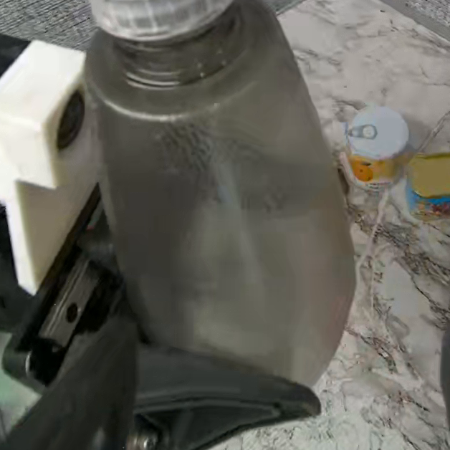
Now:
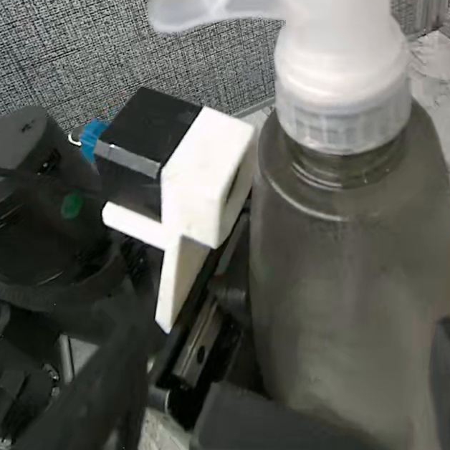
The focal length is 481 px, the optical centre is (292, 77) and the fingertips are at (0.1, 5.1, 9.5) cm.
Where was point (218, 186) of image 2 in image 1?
[44, 115]
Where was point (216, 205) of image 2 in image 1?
[42, 137]
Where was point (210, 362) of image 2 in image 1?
[83, 319]
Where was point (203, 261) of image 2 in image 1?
[74, 219]
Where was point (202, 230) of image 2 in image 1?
[35, 169]
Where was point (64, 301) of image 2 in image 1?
out of view
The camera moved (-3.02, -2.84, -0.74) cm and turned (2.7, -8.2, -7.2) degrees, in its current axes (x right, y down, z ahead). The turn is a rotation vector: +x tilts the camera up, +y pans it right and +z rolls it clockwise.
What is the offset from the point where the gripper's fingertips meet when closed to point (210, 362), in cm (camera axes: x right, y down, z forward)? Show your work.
Match in image 1: (83, 319)
Lens distortion: small
Without the rotation = (83, 319) rotated by (-2.7, 8.2, 7.2) degrees = (128, 311)
Disparity in x = 128 - 210 = -82 px
Pixels from centre = 128 - 292 = -164 px
Depth = (focal length · move right - pixels from centre · move ahead) / disparity = (481 · (-3.02) - (-164) · (-0.74)) / (-82) = (-1452.62 - 121.36) / (-82) = -1573.98 / (-82) = 19.2 cm
Right of the camera ≈ -3.2 cm
Down from the camera ≈ 10.7 cm
From the fingertips = (right, down, depth) - fingertips = (-3.2, 10.7, 19.2) - (0.1, 5.1, 9.5) = (-3.3, 5.6, 9.7) cm
Between the fingers? no
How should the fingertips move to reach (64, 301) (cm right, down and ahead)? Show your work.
Match in image 1: out of view, so can't triangulate
Estimated depth ≈ 22.2 cm
Right of the camera ≈ -10.5 cm
Down from the camera ≈ 9.7 cm
From the fingertips = (right, down, depth) - fingertips = (-10.5, 9.7, 22.2) - (0.1, 5.1, 9.5) = (-10.6, 4.6, 12.7) cm
Between the fingers? no
